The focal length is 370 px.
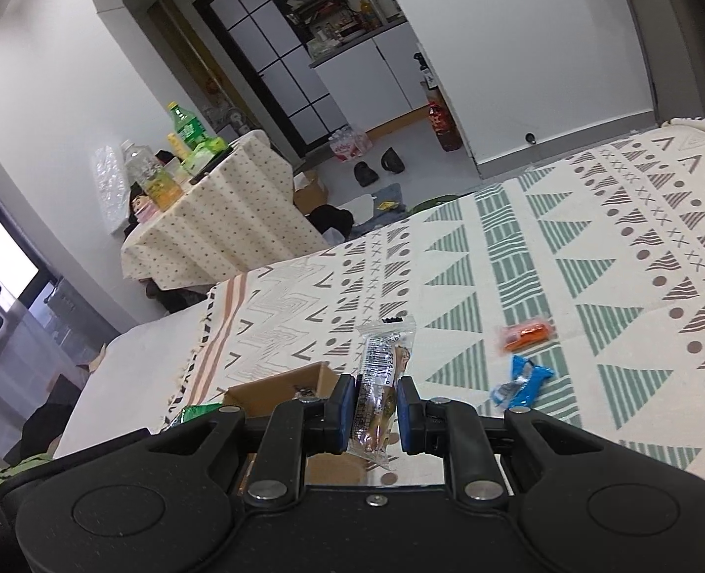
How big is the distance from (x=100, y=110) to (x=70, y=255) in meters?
0.769

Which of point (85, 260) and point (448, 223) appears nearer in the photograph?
point (448, 223)

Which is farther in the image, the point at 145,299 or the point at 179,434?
the point at 145,299

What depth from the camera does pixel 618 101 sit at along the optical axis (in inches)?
43.83

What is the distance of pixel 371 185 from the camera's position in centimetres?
207.5

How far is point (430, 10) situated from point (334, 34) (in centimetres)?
161.1

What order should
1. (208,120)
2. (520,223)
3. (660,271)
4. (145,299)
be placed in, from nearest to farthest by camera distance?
(660,271) < (520,223) < (145,299) < (208,120)

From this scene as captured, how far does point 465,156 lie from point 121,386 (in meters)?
1.771

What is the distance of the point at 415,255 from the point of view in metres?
0.581

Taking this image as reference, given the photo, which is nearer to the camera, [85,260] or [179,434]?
[179,434]

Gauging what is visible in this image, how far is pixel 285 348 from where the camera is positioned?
1.947 feet

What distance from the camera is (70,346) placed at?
2094mm

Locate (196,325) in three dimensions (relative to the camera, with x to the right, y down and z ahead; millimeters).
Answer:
(-386, 94, 849)

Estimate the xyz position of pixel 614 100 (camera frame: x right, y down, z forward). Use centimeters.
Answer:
(109.3, -80.7, 111.9)

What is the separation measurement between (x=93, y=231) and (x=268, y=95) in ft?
7.164

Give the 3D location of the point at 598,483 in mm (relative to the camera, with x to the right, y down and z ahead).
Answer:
(43, 35, 48)

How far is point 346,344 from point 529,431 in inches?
17.98

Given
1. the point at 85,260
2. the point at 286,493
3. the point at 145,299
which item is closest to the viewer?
the point at 286,493

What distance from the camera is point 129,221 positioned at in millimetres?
1523

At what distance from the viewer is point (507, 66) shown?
3.803ft

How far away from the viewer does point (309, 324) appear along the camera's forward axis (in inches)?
24.45

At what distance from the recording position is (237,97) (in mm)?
2956

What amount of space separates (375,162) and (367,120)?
20.92 inches
